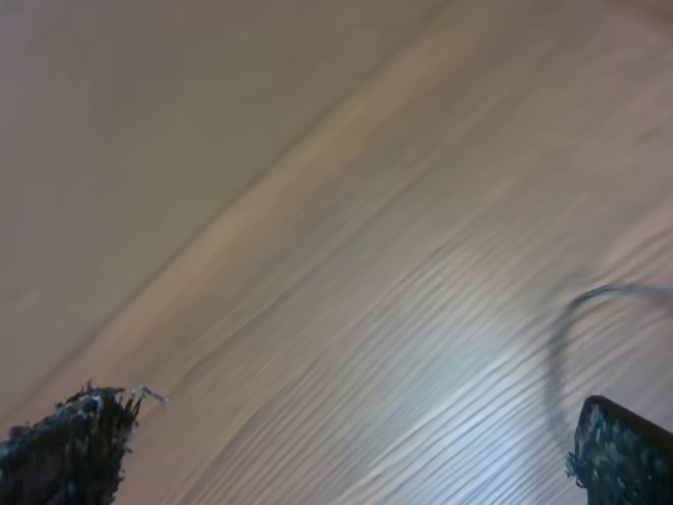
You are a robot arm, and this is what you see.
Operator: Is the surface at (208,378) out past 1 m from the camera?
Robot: No
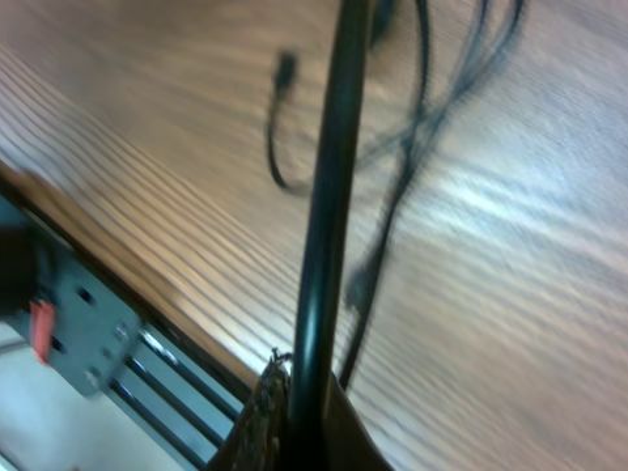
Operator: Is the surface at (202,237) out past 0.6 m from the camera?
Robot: No
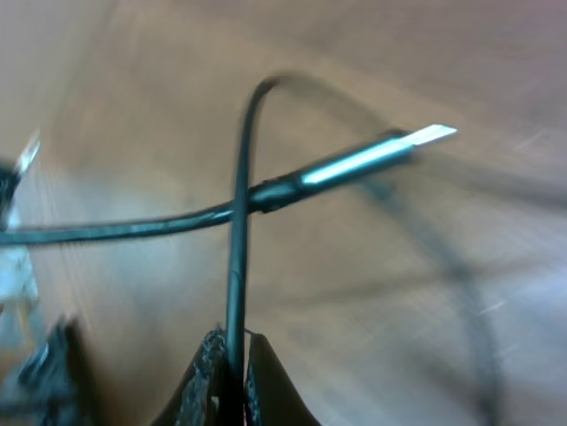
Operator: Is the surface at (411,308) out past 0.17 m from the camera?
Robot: Yes
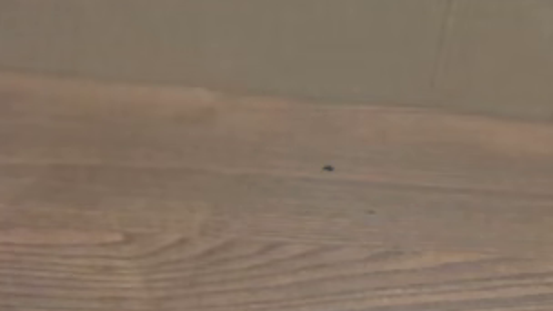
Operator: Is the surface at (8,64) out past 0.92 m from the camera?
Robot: No
